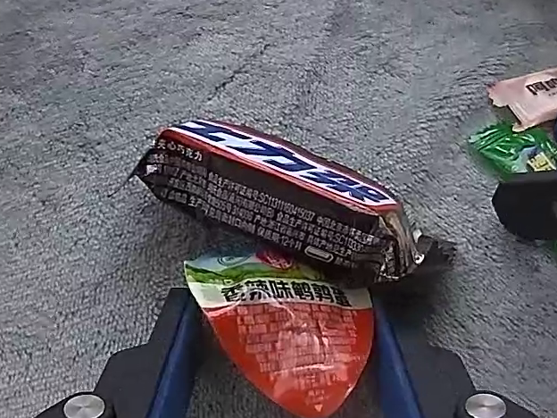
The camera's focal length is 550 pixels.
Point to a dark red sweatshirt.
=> Not in frame
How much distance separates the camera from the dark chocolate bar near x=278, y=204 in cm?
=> 11.4
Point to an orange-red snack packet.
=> x=296, y=346
